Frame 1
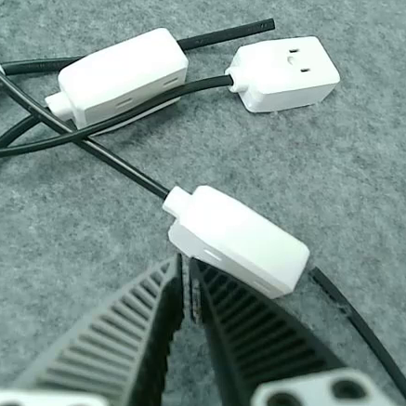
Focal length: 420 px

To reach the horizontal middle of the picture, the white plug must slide left.
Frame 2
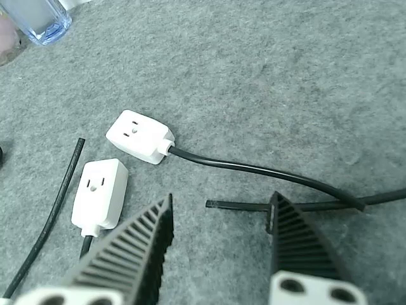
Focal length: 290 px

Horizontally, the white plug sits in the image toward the left.
